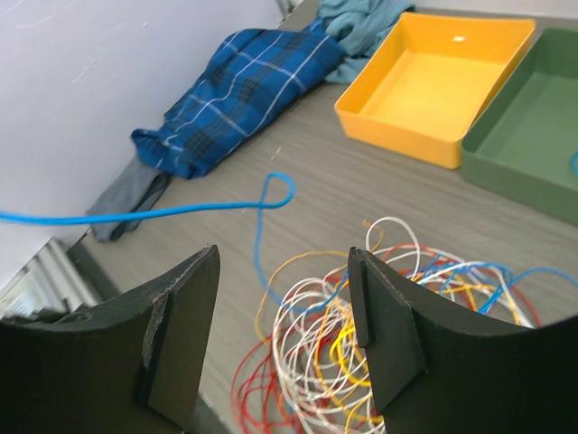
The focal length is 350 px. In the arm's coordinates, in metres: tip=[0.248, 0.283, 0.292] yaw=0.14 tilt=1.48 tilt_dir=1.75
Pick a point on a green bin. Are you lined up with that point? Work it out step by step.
Green bin: pixel (518, 149)
Spot straight below the gripper: (388, 375)
Gap right in the picture ≈ 0.193 m
Gap up in the picture ≈ 0.238 m
Picture right, in the arm's axes = (cos(yaw), sin(yaw)) = (cos(0.14), sin(0.14)) = (0.990, 0.140)
Picture up, in the arm's axes = (-sin(yaw), cos(yaw)) = (-0.140, 0.990)
Move = gap right × picture right + gap up × picture up = 0.193 × (0.990, 0.140) + 0.238 × (-0.140, 0.990) = (0.158, 0.263) m
New position = tip + move = (0.248, 0.283) + (0.158, 0.263) = (0.406, 0.546) m
Length of the move = √(0.158² + 0.263²) = 0.307 m
Lined up (within 0.02 m)? 0.307 ≥ 0.02, so no
